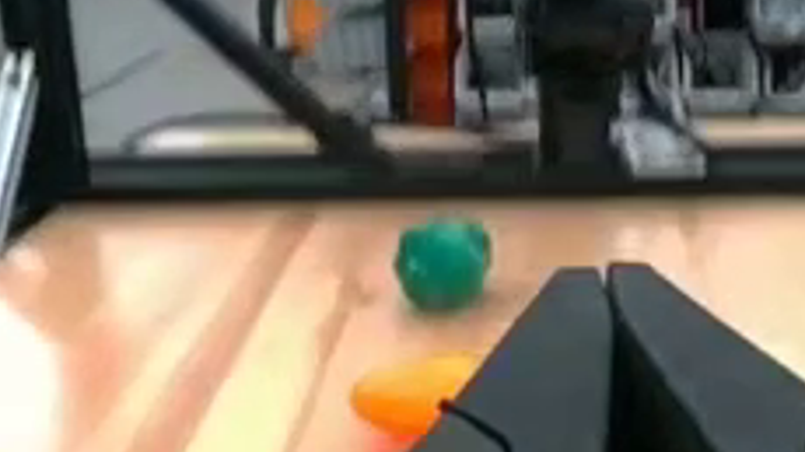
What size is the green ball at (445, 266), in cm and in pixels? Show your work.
Physical span ≈ 4.7 cm
Edges: (397, 266), (488, 266)
Span in the image = 488 - 397 = 91 px
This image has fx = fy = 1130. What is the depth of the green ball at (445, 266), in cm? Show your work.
Depth = focal length × physical span / span in the image = 1130 × 4.7 / 91 = 58.4 cm
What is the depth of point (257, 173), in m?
0.756
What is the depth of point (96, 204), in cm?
75.7
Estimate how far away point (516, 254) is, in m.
0.657
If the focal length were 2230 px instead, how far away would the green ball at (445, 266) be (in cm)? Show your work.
Depth = focal length × physical span / span in the image = 2230 × 4.7 / 91 = 115.2 cm
